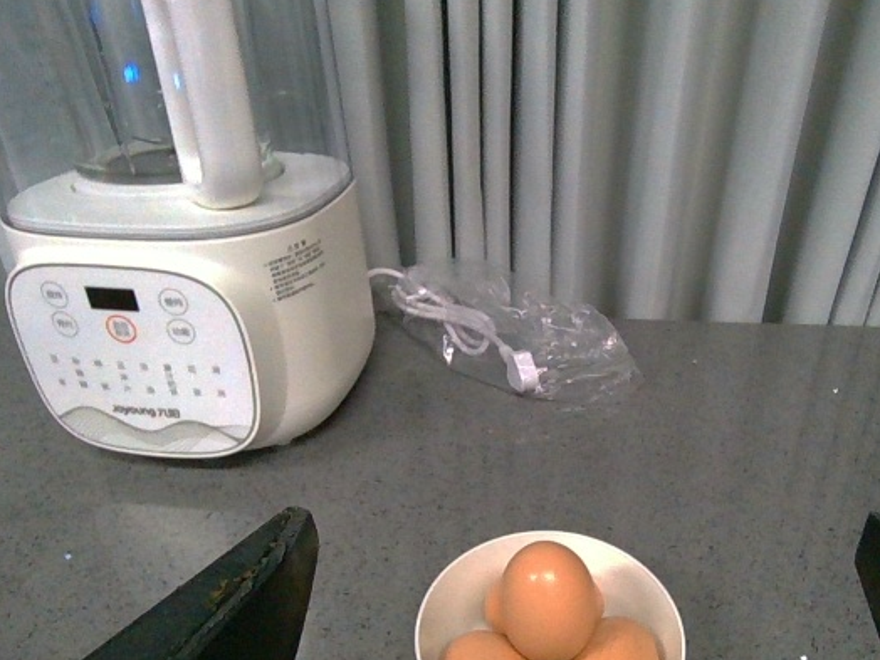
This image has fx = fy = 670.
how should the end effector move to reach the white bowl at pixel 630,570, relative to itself 4.5 centimetres to the right; 17.4 centimetres down; 16.1 centimetres forward.
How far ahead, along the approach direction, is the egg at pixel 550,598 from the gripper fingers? 11.7 centimetres.
